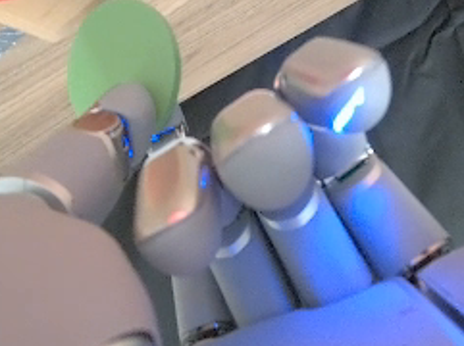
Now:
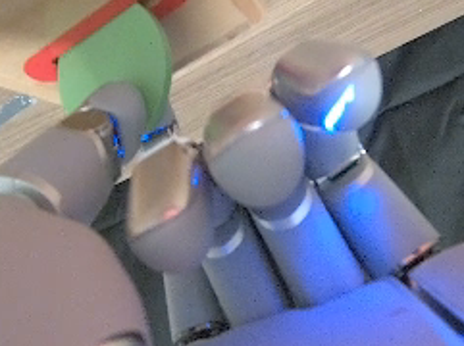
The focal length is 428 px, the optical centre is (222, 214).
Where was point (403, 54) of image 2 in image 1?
[366, 6]
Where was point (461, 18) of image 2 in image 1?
out of view
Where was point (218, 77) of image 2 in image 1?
[181, 32]
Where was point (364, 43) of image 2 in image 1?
out of view
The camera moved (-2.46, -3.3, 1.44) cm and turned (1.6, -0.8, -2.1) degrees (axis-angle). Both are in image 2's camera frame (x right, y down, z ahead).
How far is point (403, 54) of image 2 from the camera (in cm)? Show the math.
Same point in image 1: (366, 6)
Lens distortion: small, but non-square pixels can throw off triangulation
Depth ≈ 47.8 cm
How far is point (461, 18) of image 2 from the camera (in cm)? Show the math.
Same point in image 1: out of view, so can't triangulate
Depth ≈ 45.2 cm
